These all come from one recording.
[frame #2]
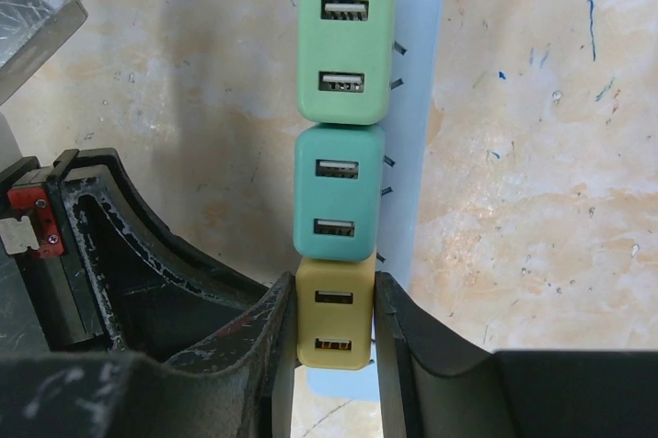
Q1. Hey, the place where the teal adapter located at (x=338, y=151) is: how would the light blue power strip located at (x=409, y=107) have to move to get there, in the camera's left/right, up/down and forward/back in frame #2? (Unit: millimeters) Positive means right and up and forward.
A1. -27, -25, -43

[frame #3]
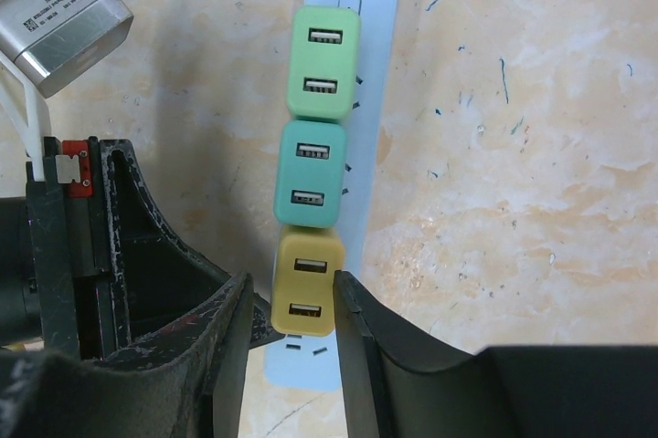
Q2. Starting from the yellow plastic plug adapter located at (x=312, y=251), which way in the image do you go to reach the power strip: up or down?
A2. down

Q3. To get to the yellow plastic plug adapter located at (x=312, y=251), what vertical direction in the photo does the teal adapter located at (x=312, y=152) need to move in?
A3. down

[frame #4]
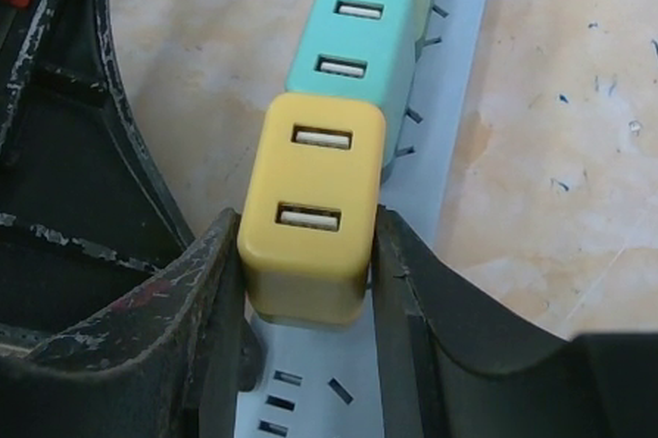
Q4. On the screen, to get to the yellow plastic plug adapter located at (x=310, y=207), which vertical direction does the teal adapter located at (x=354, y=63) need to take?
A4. down

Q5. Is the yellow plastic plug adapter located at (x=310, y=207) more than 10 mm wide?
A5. yes

